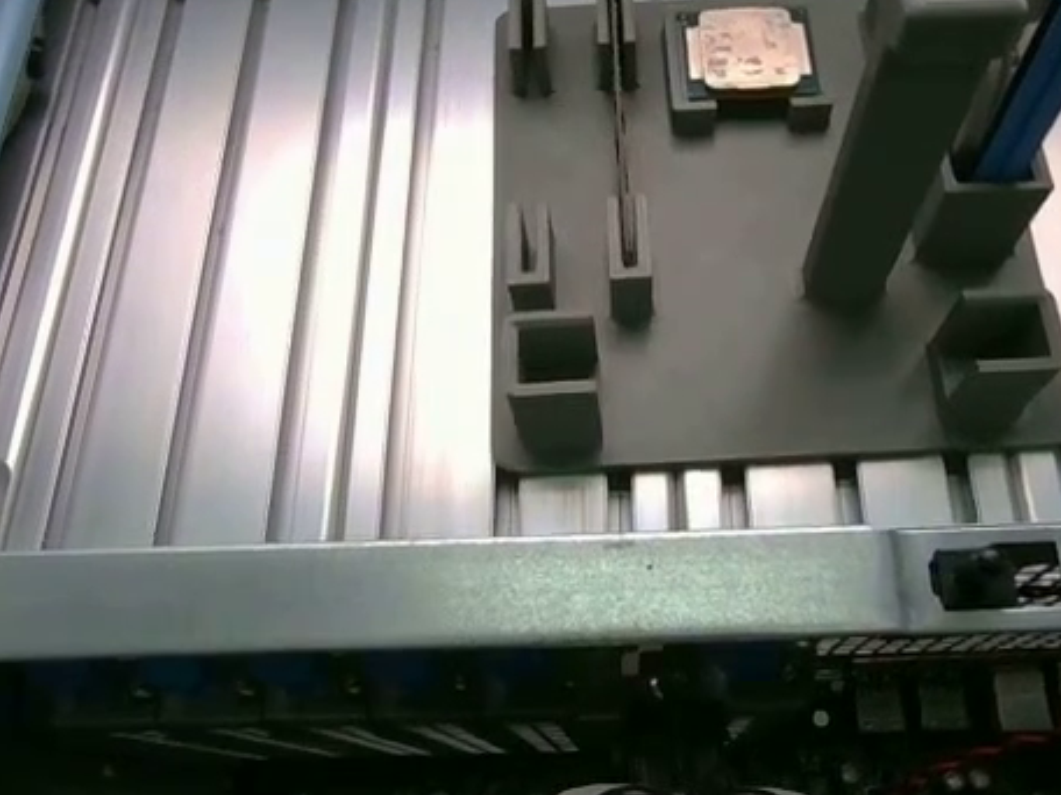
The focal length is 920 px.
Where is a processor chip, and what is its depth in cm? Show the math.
Position in the image: (743, 47)
Endpoints: (687, 49), (808, 49)
Span in pixels = 808 - 687 = 121 px
Physical span: about 5.1 cm
Distance = focal length * physical span / span in pixels = 920 * 5.1 / 121 = 38.8 cm
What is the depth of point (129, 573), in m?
0.139
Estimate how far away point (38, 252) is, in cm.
37.1
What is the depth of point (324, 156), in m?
0.391
